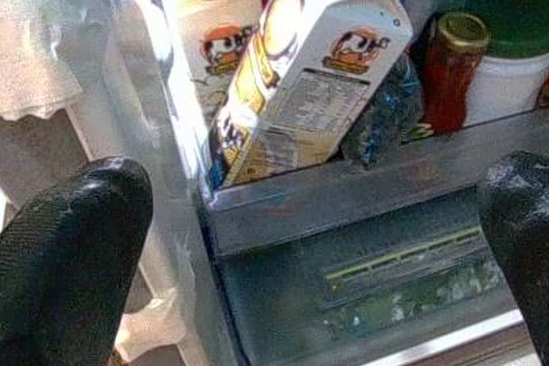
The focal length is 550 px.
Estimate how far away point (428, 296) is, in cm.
48.1
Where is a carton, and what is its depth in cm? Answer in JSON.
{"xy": [334, 27], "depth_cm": 31.8}
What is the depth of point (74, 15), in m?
0.115
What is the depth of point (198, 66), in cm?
41.5
